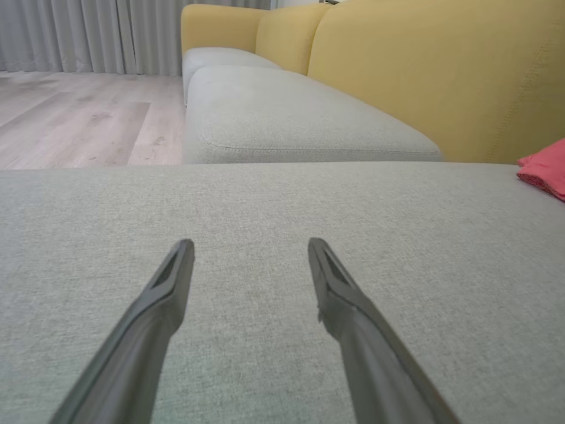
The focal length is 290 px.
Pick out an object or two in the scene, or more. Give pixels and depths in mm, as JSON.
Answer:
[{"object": "wooden floor", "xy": [20, 118], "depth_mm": 1450}, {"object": "yellow backrest", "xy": [461, 76], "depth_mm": 698}]

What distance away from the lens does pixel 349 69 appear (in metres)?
1.138

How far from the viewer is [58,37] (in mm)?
2623

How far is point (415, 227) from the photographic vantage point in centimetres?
24.6

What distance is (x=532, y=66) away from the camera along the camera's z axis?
578 millimetres

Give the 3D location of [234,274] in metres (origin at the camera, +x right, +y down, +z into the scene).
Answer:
(-0.029, 0.038, 0.173)

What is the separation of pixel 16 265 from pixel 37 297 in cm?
3.6

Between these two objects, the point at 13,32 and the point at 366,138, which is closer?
the point at 366,138

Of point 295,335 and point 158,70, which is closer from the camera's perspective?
point 295,335

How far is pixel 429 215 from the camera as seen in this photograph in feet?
0.880

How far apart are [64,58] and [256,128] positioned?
3392 mm

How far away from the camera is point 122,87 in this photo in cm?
235.5

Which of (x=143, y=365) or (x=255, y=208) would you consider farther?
(x=255, y=208)

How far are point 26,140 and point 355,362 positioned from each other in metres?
1.707

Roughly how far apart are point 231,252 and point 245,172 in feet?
0.498

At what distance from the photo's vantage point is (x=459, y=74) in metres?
0.703

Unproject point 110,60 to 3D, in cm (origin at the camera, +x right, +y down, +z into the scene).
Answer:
(-180.9, -160.3, 286.4)

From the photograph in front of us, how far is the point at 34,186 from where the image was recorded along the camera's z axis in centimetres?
24.3
